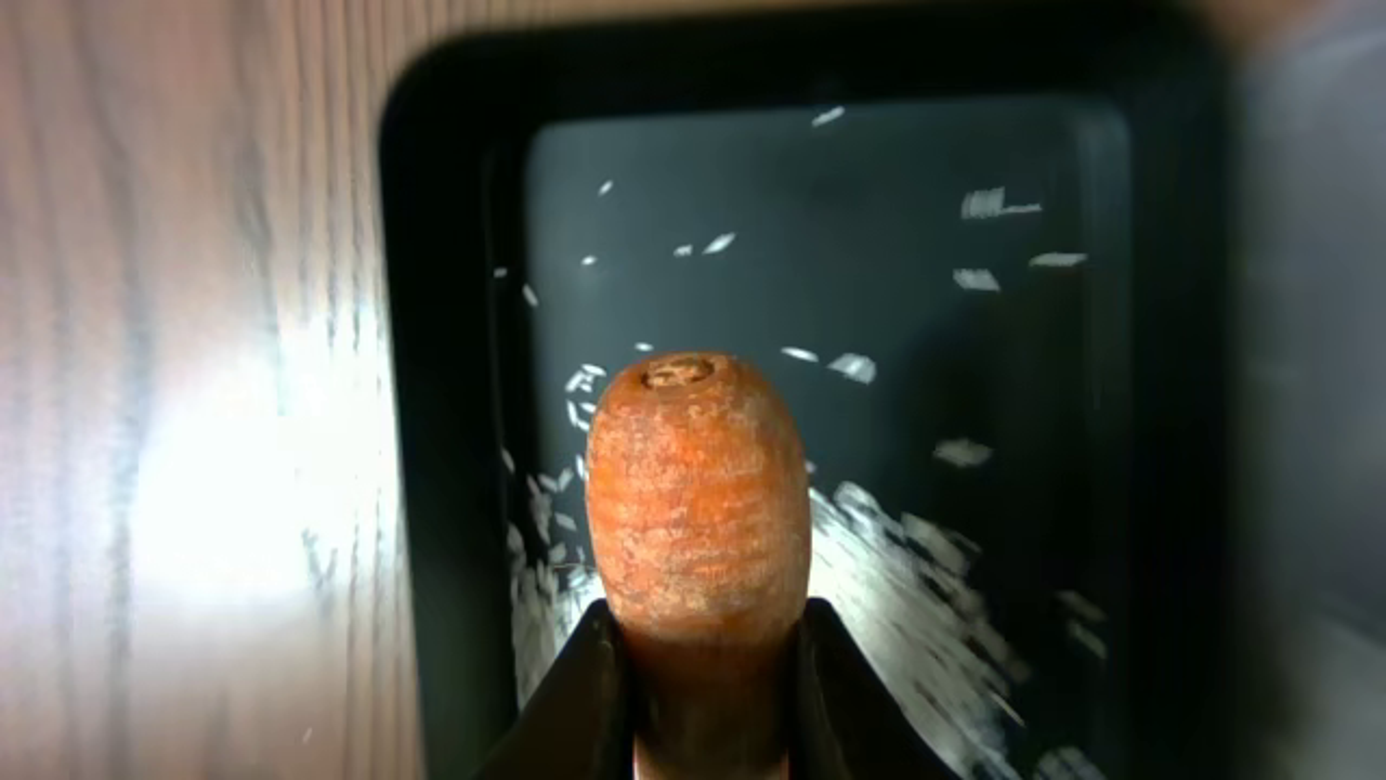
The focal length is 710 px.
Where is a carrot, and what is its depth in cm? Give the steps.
Location: (696, 451)
Opposite edges: (597, 567), (807, 563)
Size in pixels = sqrt((807 - 597)^2 + (567 - 563)^2) = 210 px
True size: about 2.4 cm
Depth = focal length * true size / size in pixels = 710 * 2.4 / 210 = 8.1 cm
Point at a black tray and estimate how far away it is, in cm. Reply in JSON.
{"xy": [1051, 100], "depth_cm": 18.0}
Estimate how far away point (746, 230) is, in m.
0.19
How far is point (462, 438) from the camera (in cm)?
19.1
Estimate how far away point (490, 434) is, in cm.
19.8
